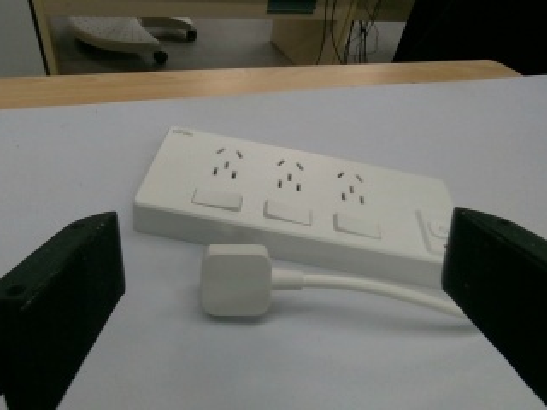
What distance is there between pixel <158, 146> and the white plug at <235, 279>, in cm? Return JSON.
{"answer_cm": 15.2}
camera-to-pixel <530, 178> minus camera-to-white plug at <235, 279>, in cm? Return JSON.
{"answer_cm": 18.3}
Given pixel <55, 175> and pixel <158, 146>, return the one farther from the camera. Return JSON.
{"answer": "pixel <158, 146>"}
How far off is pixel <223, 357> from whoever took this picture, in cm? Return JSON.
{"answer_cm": 18.5}
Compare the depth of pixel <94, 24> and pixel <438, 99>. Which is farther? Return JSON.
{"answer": "pixel <94, 24>"}
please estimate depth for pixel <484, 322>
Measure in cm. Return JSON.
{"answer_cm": 9.0}
